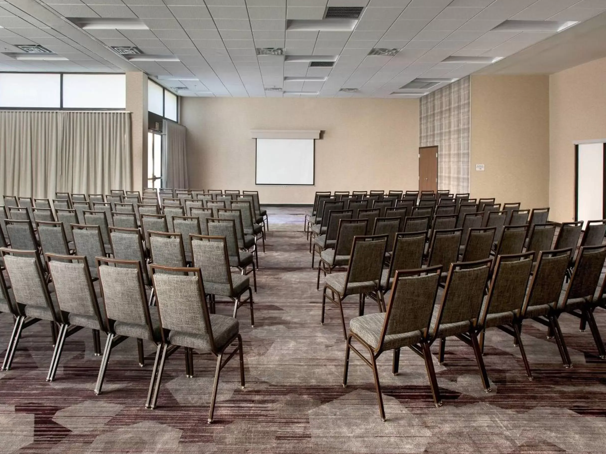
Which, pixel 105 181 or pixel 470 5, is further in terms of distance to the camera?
pixel 105 181

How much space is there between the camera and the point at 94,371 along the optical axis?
10.5ft

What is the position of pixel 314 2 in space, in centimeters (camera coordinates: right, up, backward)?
(15, 329, -668)

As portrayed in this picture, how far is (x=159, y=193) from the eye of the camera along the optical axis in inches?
519

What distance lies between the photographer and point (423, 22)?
7549 mm

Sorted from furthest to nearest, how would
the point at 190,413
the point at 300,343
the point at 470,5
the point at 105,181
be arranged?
1. the point at 105,181
2. the point at 470,5
3. the point at 300,343
4. the point at 190,413

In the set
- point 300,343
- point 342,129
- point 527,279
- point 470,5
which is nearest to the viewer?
point 527,279

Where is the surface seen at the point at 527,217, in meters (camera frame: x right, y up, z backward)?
(3.09, 0.13, -6.47)

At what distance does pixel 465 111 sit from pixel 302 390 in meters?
11.4

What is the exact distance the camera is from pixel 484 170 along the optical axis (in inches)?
489

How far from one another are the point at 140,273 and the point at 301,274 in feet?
12.4

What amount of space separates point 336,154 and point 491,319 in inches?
534

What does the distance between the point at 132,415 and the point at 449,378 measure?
6.99 ft

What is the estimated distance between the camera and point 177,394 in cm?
290

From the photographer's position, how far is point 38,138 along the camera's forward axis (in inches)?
457

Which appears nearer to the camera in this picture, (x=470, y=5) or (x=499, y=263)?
(x=499, y=263)

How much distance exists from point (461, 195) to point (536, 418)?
9.18 metres

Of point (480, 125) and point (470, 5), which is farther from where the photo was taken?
point (480, 125)

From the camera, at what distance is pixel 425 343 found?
115 inches

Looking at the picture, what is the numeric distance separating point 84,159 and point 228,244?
8.79 meters

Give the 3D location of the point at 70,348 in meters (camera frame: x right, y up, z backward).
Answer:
(-1.89, -0.99, -3.60)

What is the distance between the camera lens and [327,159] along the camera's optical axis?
1639 centimetres

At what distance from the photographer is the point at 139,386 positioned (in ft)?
9.81
